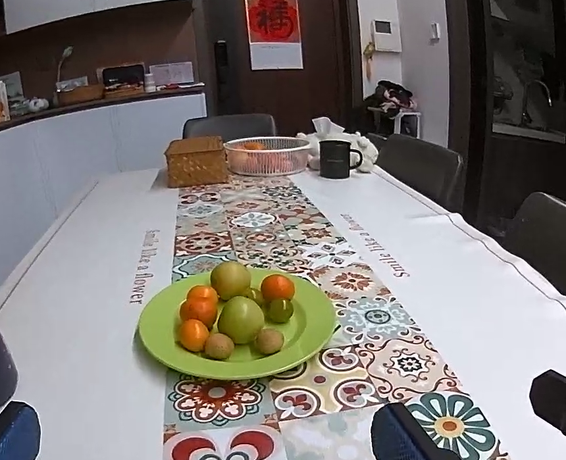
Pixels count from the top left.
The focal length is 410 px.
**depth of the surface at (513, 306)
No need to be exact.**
Roughly 20 inches.

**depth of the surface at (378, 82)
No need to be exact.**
Roughly 95 inches.

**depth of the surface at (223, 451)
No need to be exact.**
Roughly 11 inches.

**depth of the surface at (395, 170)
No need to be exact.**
Roughly 45 inches.

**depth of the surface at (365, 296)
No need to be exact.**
Roughly 20 inches.

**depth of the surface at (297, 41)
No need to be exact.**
Roughly 95 inches.

